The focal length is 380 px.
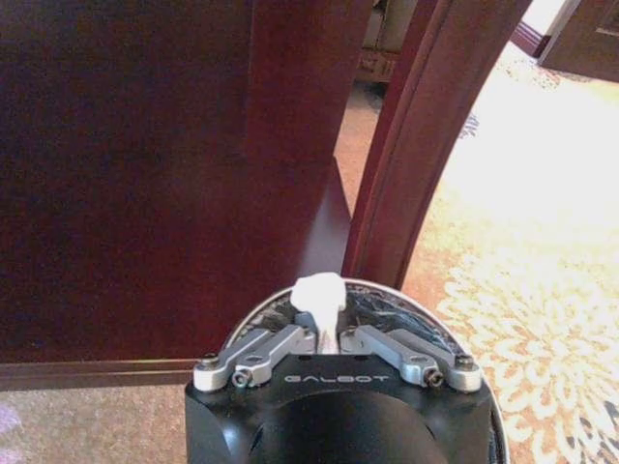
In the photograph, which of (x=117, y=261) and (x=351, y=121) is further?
(x=351, y=121)

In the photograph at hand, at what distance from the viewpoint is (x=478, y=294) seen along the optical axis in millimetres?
710

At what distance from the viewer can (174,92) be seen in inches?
24.48

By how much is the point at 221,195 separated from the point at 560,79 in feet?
5.313

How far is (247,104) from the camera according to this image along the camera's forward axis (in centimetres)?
65.9

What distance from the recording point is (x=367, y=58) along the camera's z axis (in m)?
1.022

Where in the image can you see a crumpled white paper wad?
[319, 295]

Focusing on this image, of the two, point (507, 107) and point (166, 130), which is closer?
point (166, 130)

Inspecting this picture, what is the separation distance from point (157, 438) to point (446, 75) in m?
0.512

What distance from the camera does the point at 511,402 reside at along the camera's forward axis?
575 mm

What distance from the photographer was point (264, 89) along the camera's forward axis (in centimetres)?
64.4

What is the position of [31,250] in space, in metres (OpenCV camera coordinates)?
(-0.388, 0.024, 0.532)

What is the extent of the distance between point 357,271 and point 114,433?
1.188ft

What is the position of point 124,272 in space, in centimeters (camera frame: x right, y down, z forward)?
(-25.7, 5.4, 53.6)

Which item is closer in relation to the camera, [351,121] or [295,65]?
[295,65]

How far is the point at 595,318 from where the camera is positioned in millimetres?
717

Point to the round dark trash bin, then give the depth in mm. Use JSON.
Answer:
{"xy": [387, 307], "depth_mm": 354}

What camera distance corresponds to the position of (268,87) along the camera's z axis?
0.642 meters

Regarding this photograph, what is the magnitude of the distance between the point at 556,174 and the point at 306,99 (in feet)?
2.636
